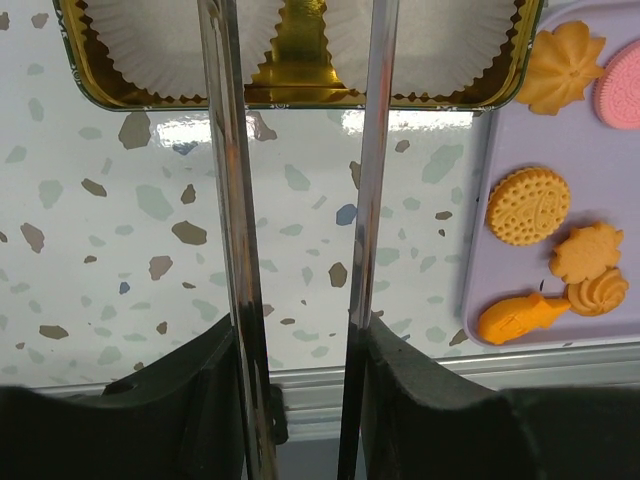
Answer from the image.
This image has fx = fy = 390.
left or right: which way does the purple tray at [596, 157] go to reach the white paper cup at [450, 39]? left
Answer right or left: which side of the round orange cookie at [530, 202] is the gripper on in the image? left
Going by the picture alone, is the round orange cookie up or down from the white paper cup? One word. down
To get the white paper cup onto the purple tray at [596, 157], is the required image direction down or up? down
